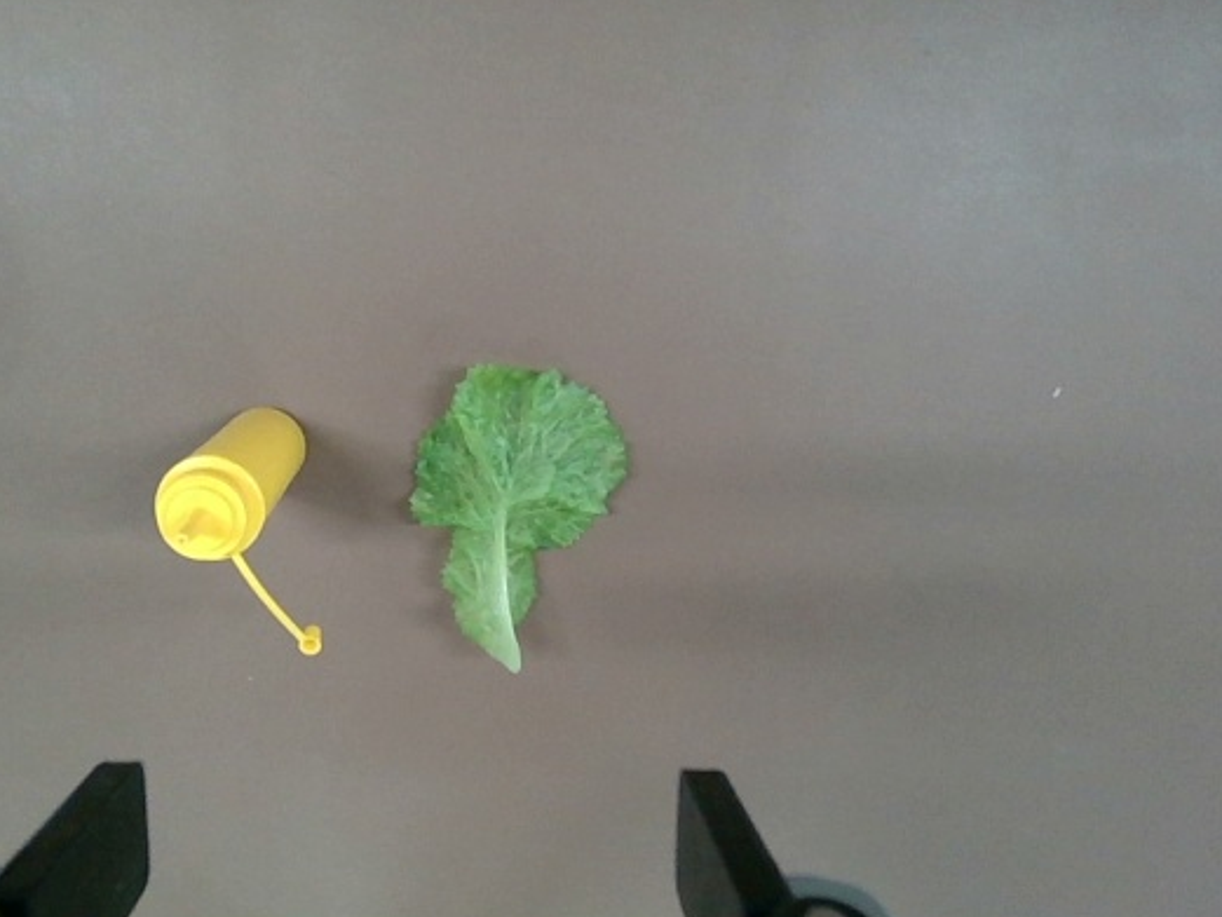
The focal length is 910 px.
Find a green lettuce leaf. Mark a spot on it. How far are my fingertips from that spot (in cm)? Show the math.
Where the fingertips would meet: pixel (420, 789), depth ~ 16.4 cm
Green lettuce leaf: pixel (524, 460), depth ~ 51.4 cm
Ahead = object depth - fingertip depth = 51.4 - 16.4 = 35.0 cm
Right of the fingertips ~ 3.6 cm
Down from the fingertips ~ -5.9 cm
Straight-line distance = sqrt(ahead**2 + right**2 + down**2) = sqrt(35.0**2 + 3.6**2 + (-5.9)**2) = 35.7 cm
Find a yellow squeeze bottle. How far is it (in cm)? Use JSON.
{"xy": [216, 500], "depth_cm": 38.3}
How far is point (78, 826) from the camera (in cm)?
12.6
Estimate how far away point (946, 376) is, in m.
0.524
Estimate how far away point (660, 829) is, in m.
0.590
